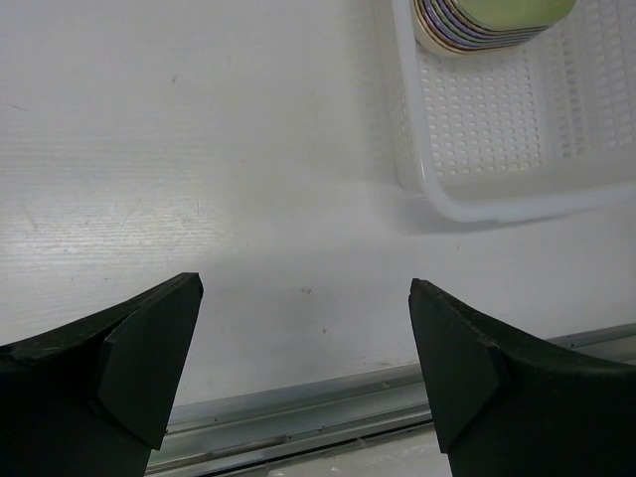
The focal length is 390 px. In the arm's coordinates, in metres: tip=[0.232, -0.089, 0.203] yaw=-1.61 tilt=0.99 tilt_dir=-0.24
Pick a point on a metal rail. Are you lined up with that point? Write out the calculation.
Metal rail: pixel (298, 422)
Where the gripper would land, going straight down: (244, 277)
Offset right in the image ≈ 0.051 m
Offset up in the image ≈ -0.130 m
Image right, in the arm's axes = (cos(yaw), sin(yaw)) = (cos(-1.61), sin(-1.61)) = (-0.039, -0.999)
Image up, in the arm's axes = (-sin(yaw), cos(yaw)) = (0.999, -0.039)
Move = offset right × image right + offset up × image up = 0.051 × (-0.039, -0.999) + (-0.130) × (0.999, -0.039) = (-0.132, -0.046) m
Goal = tip + move = (0.232, -0.089) + (-0.132, -0.046) = (0.100, -0.135) m
Distance to move = √((-0.132)² + (-0.046)²) = 0.140 m
Lined up (within 0.02 m)? 0.140 ≥ 0.02, so no
